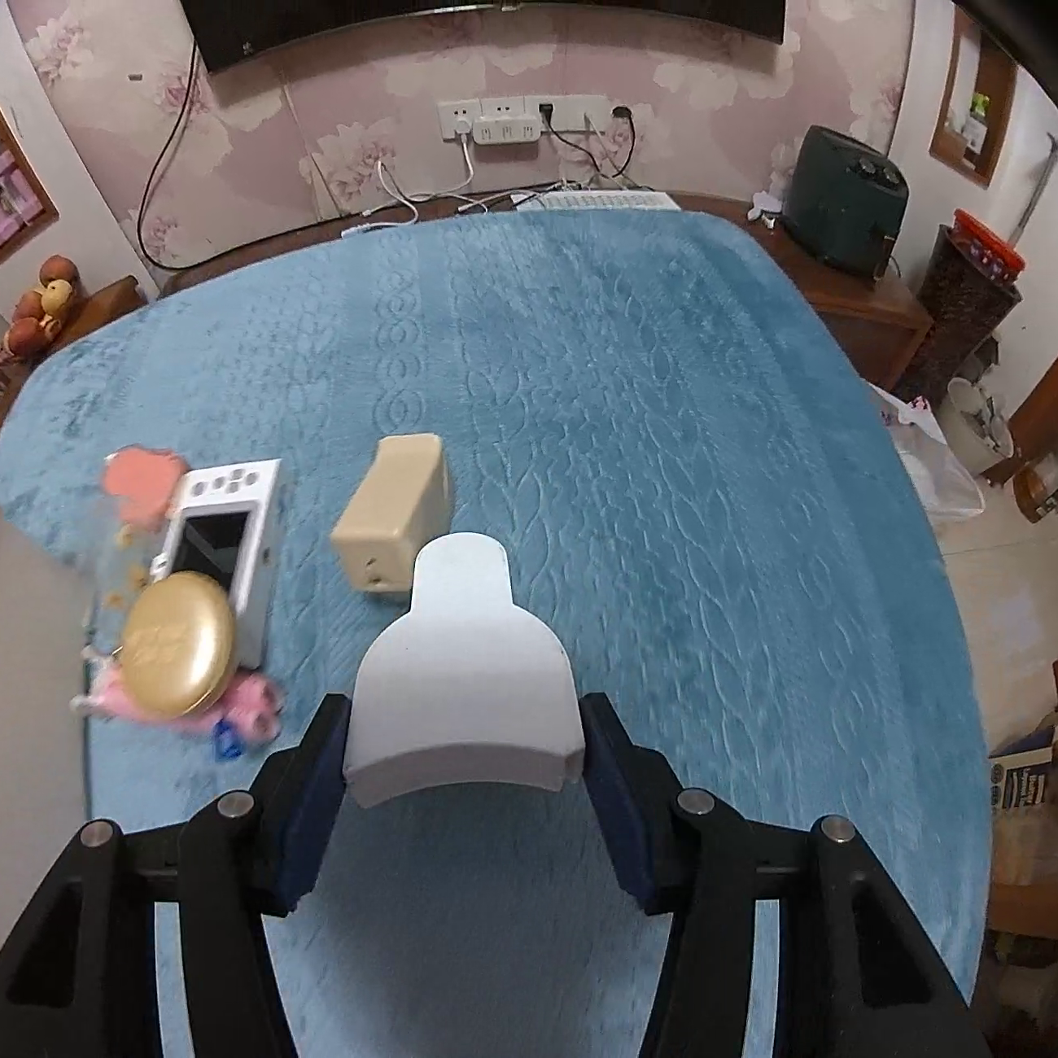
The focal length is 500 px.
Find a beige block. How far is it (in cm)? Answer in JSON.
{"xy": [395, 509], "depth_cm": 15.1}
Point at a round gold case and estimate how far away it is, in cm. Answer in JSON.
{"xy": [179, 643], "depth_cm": 14.8}
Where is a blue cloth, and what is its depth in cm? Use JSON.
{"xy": [622, 407], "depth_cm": 20.8}
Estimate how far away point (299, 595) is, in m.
0.191
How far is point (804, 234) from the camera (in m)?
0.676
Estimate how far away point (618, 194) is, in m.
0.724
